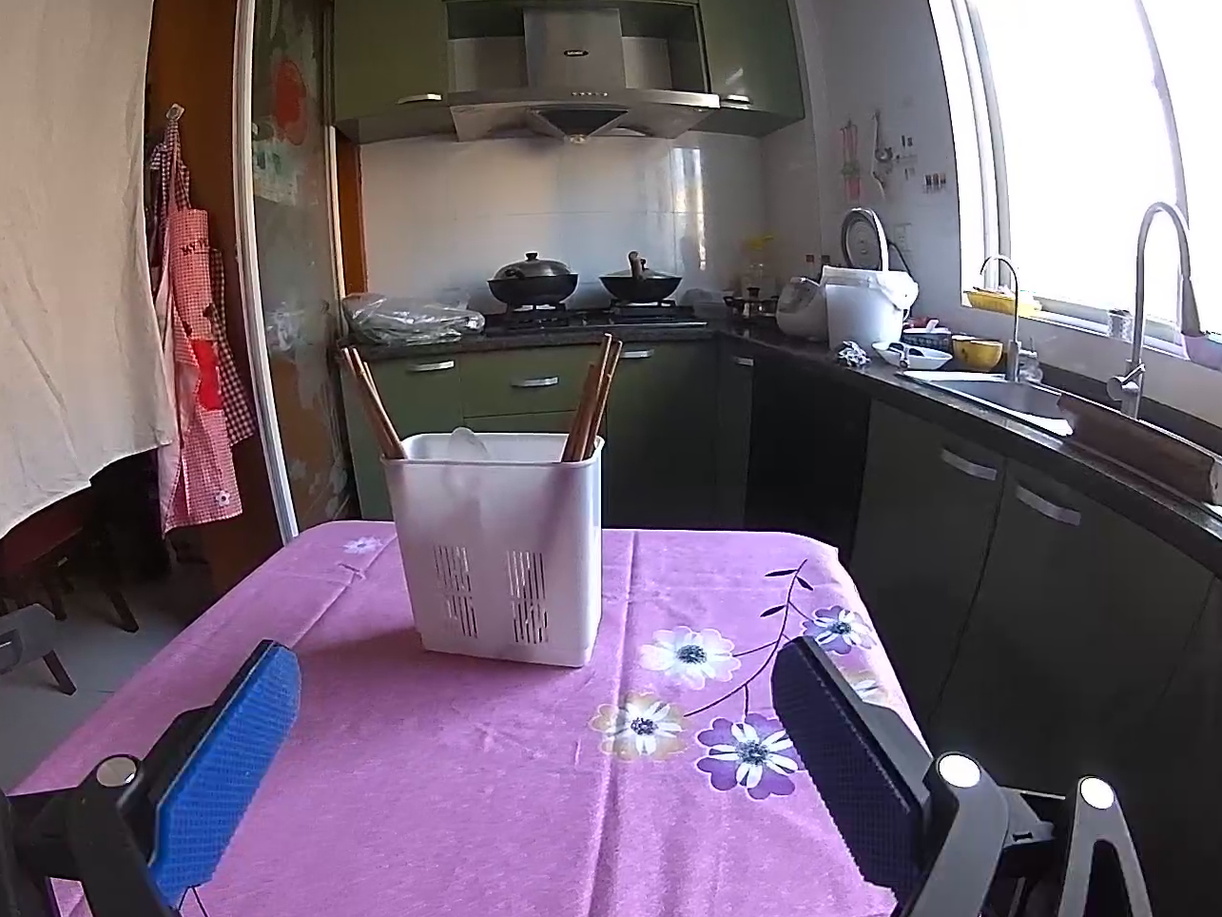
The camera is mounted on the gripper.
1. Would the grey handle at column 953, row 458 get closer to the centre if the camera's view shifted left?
No
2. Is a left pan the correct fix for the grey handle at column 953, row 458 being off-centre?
No
